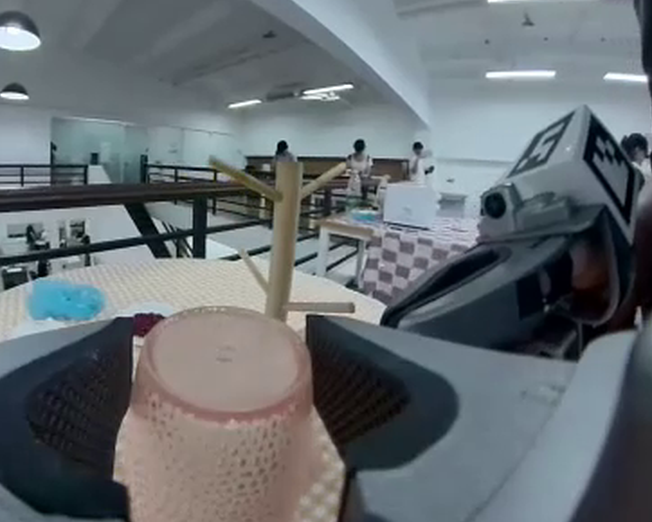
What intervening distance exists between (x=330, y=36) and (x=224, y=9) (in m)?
2.63

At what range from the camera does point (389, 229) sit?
1.69 metres

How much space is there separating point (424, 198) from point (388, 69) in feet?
7.36

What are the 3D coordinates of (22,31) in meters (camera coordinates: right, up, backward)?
(-2.133, 1.633, -0.666)

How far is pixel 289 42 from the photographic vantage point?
3.94m

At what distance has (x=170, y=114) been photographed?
16.525ft

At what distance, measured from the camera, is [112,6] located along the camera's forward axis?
1976mm

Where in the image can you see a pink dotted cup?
[213,450]

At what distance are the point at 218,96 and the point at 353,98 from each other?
11.425ft

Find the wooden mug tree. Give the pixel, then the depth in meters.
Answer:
(280, 243), 0.226 meters

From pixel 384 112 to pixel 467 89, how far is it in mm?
1906

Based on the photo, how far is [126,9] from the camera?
2.17 m

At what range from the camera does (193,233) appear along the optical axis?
116.6 centimetres

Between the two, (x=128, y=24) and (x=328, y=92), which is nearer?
(x=128, y=24)

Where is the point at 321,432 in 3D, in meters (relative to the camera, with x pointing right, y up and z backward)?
(0.007, -0.234, -0.372)

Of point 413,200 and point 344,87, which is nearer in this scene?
point 413,200

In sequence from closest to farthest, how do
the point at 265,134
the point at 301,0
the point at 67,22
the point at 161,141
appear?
1. the point at 301,0
2. the point at 67,22
3. the point at 161,141
4. the point at 265,134

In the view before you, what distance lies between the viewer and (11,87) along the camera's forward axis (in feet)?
5.76

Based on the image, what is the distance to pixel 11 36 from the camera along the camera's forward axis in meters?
0.65
